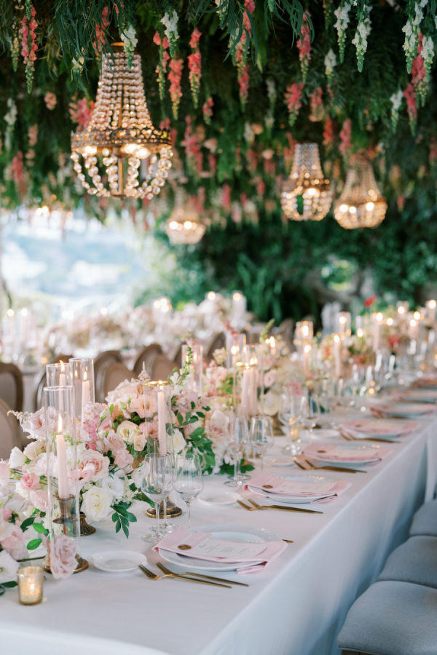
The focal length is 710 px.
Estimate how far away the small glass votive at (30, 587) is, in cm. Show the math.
Endpoints: (30, 565), (30, 605)
Actual size ≈ 8.2 cm
Size in the image = 605 − 565 = 40 px
Distance from the camera = focal length × actual size / size in the image = 710 × 8.2 / 40 = 145.5 cm
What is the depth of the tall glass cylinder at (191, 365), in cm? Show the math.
Endpoints: (192, 340), (192, 390)
Actual size ≈ 20.6 cm
Size in the image = 390 − 340 = 50 px
Distance from the camera = focal length × actual size / size in the image = 710 × 20.6 / 50 = 292.5 cm
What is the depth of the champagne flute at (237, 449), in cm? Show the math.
Endpoints: (235, 414), (235, 487)
Actual size ≈ 23.3 cm
Size in the image = 487 − 414 = 73 px
Distance from the camera = focal length × actual size / size in the image = 710 × 23.3 / 73 = 226.6 cm
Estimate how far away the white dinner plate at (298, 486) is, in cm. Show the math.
Endpoints: (248, 487), (337, 491)
Actual size ≈ 26.8 cm
Size in the image = √((337 − 248)² + (491 − 487)²) = 89 px
Distance from the camera = focal length × actual size / size in the image = 710 × 26.8 / 89 = 213.8 cm
